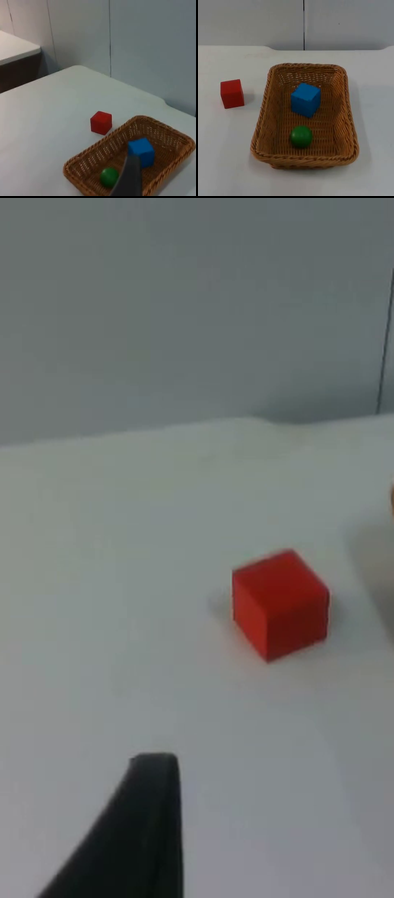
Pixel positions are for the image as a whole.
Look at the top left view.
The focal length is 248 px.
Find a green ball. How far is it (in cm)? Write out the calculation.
Pixel: (109, 176)
Endpoints: (103, 186), (113, 168)
Span in the image = sqrt((113 - 103)^2 + (186 - 168)^2) = 21 px
Real span ≈ 4.5 cm
Depth = focal length * real span / span in the image = 248 * 4.5 / 21 = 53.1 cm
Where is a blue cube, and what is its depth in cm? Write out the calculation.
Pixel: (141, 151)
Endpoints: (137, 139), (145, 167)
Span in the image = sqrt((145 - 137)^2 + (167 - 139)^2) = 29 px
Real span ≈ 7.1 cm
Depth = focal length * real span / span in the image = 248 * 7.1 / 29 = 60.7 cm
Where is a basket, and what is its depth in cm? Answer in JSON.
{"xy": [84, 164], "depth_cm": 58.9}
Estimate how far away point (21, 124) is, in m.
0.784
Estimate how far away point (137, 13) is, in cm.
84.2
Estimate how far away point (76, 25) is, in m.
1.073
